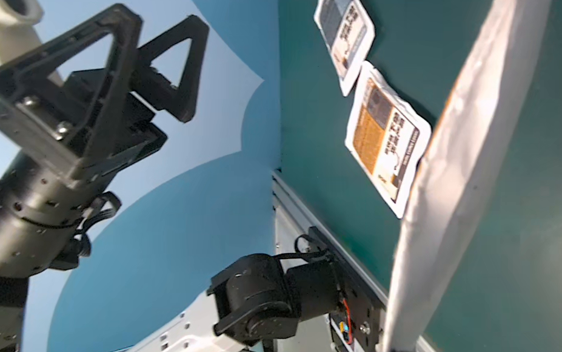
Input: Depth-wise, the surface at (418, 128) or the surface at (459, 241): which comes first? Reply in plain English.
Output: That would be the surface at (459, 241).
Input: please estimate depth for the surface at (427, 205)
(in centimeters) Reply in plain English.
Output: Estimated at 7.9 centimetres.
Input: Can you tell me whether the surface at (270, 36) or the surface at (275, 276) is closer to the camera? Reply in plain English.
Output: Closer: the surface at (275, 276)
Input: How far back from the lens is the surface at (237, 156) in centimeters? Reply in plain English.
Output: The surface at (237, 156) sits about 77.3 centimetres away.
